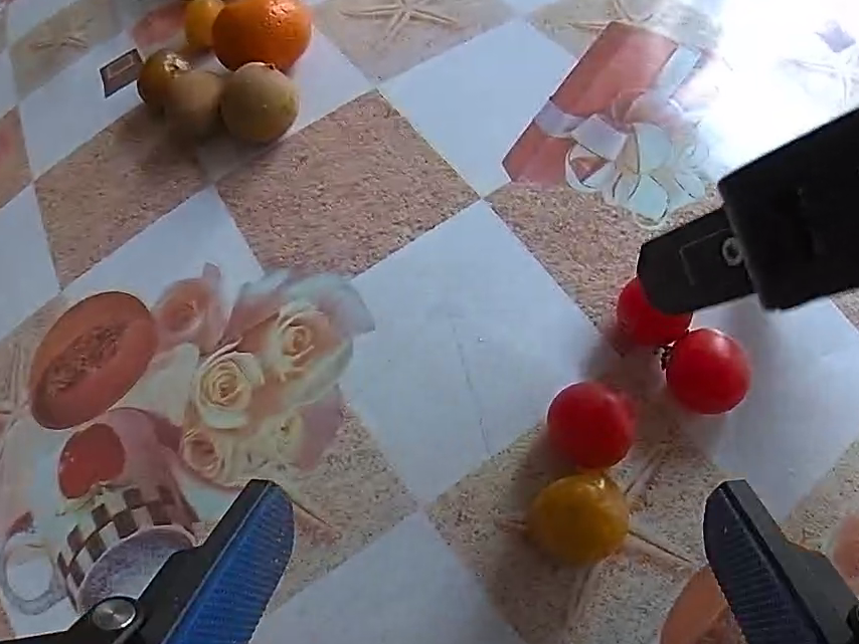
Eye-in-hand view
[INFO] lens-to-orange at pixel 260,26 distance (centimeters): 18
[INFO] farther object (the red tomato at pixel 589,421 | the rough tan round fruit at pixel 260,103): rough tan round fruit
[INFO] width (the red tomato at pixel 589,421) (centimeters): 2
